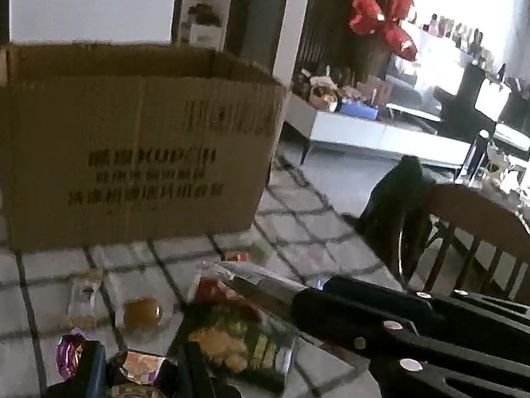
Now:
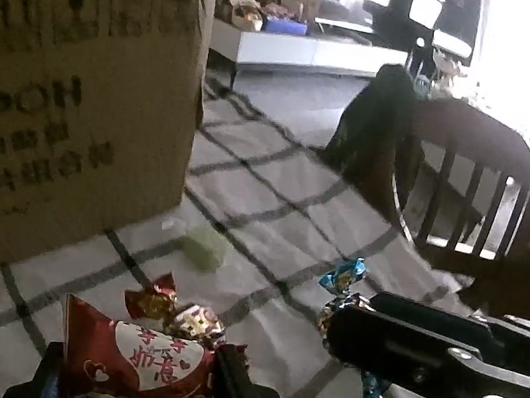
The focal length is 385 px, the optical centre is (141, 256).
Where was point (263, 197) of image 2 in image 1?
[300, 233]
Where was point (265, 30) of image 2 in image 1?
[338, 111]
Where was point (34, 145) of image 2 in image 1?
[187, 178]
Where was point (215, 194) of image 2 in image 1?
[271, 227]
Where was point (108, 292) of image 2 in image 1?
[207, 262]
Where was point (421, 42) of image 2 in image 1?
[484, 134]
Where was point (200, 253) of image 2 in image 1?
[258, 253]
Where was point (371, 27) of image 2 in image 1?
[438, 115]
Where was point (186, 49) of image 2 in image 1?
[265, 145]
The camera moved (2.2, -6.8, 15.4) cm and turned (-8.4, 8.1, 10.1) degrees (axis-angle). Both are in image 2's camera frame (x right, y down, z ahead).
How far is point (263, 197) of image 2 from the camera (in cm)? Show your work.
Match in image 1: (300, 233)
Lens distortion: too large to triangulate
Depth by eye ≈ 24.3 cm
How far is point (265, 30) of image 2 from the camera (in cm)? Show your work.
Match in image 1: (338, 111)
Lens distortion: too large to triangulate
Depth by eye ≈ 185.9 cm
